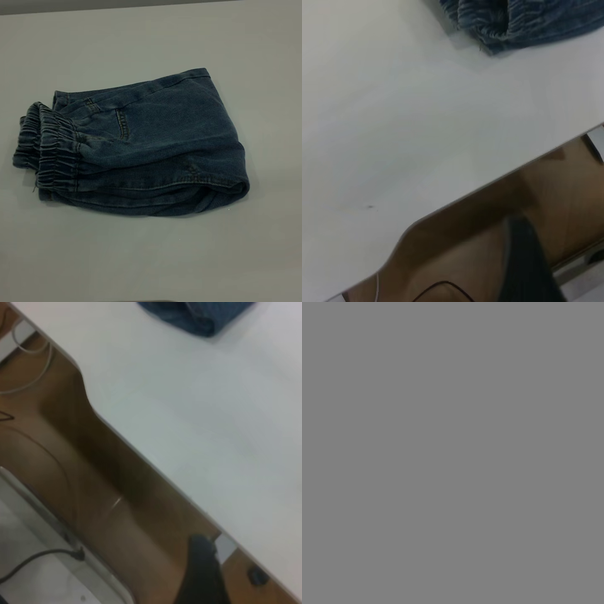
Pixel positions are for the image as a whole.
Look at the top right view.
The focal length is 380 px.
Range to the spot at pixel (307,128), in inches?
16.3 in
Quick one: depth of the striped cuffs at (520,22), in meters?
0.445 m
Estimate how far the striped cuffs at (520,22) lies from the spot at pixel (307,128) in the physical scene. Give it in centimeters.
26.5 cm
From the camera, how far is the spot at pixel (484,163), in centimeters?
41.2 cm
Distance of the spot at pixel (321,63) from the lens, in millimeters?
445 mm
